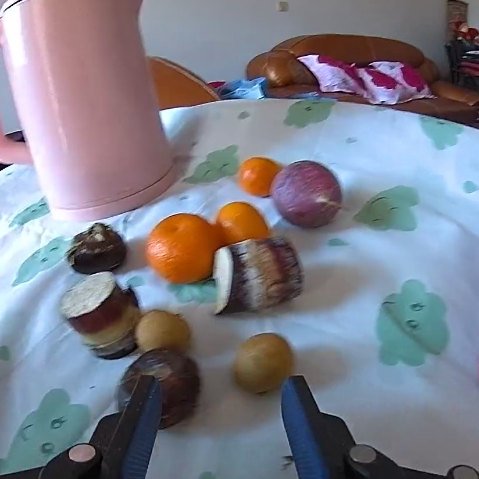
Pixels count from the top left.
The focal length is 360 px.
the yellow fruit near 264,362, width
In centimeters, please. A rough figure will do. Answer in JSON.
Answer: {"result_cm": 3}
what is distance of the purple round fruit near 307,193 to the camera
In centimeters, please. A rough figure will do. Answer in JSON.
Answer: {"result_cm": 23}
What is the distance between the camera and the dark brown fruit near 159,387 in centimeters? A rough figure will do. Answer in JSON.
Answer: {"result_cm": 12}
